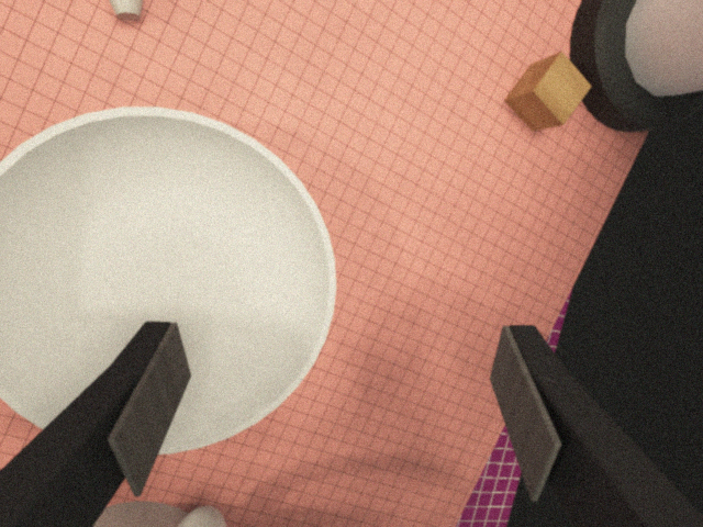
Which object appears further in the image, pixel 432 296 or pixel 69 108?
pixel 432 296

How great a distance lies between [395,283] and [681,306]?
1.321 m

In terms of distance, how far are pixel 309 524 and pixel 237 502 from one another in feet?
0.139

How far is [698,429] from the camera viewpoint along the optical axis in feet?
4.262

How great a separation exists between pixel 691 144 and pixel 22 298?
1416 mm

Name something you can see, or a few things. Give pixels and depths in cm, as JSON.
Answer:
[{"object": "bowl", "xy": [159, 253], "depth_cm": 19.0}, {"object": "cube", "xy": [547, 92], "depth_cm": 20.7}]

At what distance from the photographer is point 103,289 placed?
186mm

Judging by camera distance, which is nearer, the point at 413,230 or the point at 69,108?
the point at 69,108

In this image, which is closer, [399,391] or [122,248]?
[122,248]

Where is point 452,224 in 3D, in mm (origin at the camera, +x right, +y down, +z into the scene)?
(53, -21, 231)

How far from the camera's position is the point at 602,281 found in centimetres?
111.0

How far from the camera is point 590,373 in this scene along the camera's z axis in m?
1.148

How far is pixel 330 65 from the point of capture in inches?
7.92

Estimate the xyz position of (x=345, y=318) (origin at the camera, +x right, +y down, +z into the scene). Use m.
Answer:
(-0.003, 0.028, 0.223)

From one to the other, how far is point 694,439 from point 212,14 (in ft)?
5.519

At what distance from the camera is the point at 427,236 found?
22.9 cm

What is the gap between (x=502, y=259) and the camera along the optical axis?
0.243m

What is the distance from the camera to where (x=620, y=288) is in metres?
1.129
